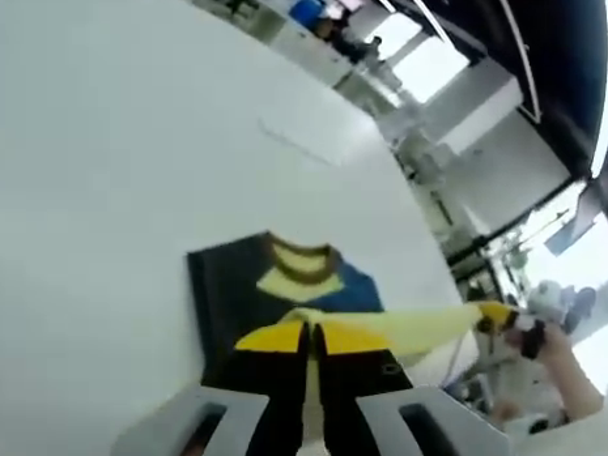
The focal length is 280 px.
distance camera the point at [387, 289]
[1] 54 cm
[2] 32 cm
1
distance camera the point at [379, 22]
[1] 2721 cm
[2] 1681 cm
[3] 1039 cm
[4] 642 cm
4
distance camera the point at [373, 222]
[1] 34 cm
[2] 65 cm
2
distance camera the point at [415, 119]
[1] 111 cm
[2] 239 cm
2
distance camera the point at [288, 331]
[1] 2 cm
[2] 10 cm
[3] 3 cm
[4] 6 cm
2
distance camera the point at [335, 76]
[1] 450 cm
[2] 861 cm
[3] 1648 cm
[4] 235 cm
4
